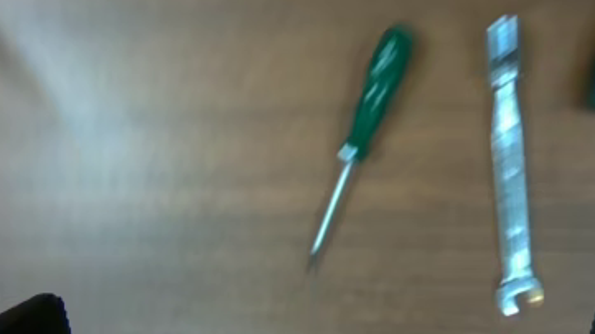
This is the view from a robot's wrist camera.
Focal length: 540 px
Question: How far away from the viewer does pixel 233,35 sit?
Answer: 29.6 cm

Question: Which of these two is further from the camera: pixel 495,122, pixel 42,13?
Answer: pixel 42,13

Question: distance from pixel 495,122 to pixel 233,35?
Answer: 14.9 cm

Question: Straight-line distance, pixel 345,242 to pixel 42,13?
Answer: 22.1 cm

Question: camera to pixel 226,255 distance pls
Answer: 29.9 cm

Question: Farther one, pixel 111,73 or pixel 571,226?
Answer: pixel 111,73

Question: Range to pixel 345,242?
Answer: 28.7 cm

